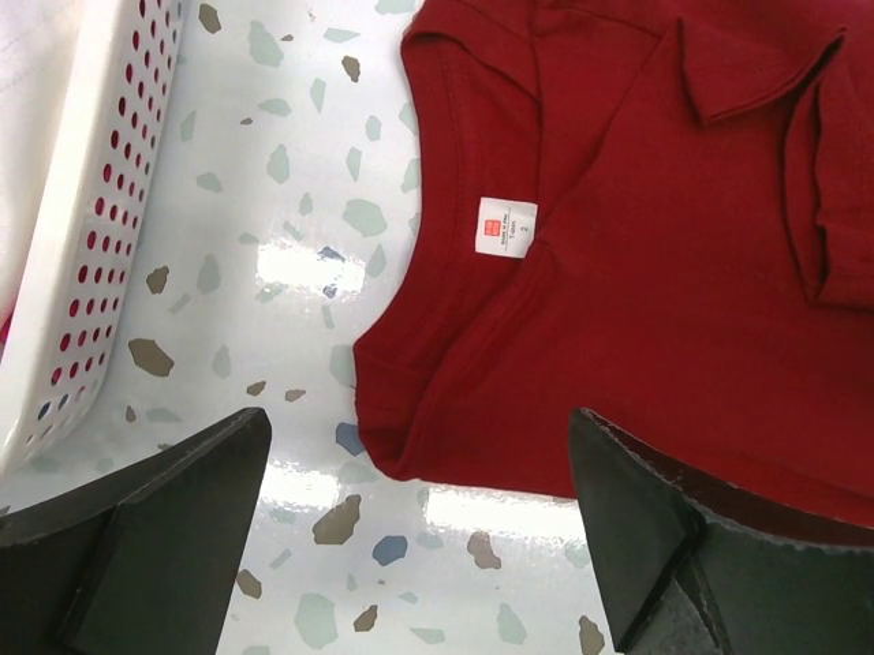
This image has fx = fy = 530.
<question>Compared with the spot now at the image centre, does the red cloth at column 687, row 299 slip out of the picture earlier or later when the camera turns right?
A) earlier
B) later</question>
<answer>B) later</answer>
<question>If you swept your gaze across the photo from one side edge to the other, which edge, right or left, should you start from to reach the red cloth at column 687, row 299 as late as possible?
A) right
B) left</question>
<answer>B) left</answer>
